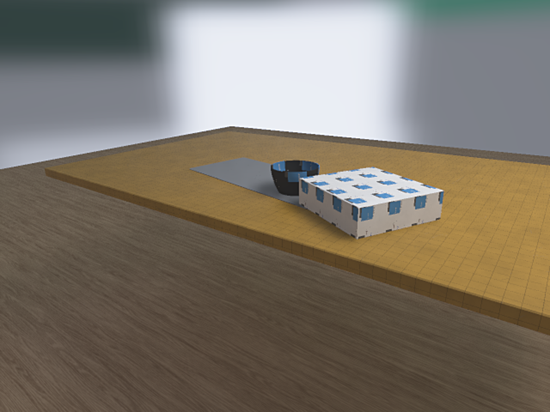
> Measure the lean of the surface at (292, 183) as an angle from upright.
approximately 15 degrees
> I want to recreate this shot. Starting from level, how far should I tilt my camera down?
approximately 20 degrees
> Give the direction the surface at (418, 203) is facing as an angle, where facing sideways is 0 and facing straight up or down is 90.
approximately 0 degrees
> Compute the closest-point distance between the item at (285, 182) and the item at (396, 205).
approximately 1.2 in
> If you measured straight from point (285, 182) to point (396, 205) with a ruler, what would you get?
approximately 11.3 in
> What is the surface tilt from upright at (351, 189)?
approximately 90 degrees
